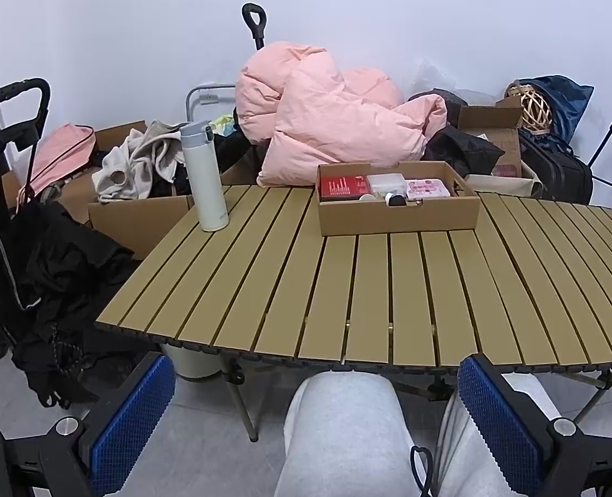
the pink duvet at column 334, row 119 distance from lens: 0.737 m
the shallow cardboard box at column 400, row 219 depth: 0.600 m
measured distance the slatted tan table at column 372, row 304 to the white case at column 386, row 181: 0.354 m
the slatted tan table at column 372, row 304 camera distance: 0.466 m
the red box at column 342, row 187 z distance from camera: 0.714 m
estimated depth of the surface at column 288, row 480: 0.277 m
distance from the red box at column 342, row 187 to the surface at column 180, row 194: 0.458 m
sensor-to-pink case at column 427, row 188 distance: 0.727 m
